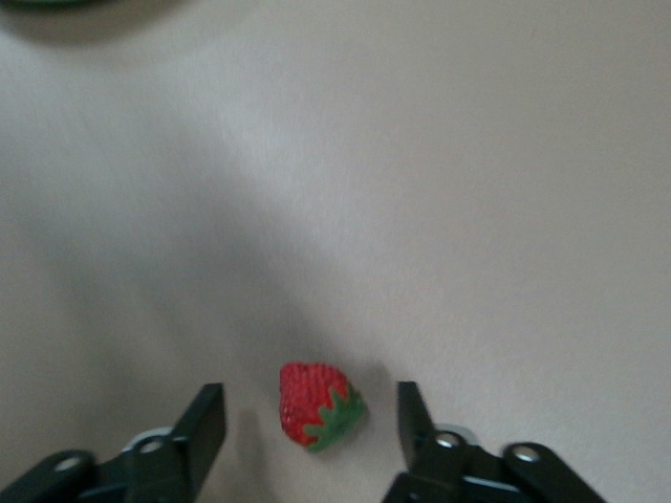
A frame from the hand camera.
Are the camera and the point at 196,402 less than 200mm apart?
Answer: Yes.
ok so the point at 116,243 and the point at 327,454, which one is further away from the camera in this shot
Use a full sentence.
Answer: Of the two, the point at 116,243 and the point at 327,454, the farther is the point at 116,243.
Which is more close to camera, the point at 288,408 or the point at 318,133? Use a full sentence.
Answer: Comparing the point at 288,408 and the point at 318,133, the smaller distance from the camera belongs to the point at 288,408.
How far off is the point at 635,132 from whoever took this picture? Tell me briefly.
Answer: The point at 635,132 sits 199mm from the camera.
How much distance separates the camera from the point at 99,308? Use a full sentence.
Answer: The distance between the camera and the point at 99,308 comes out to 185mm.
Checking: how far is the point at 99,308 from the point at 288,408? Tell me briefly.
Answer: The point at 99,308 and the point at 288,408 are 102mm apart.
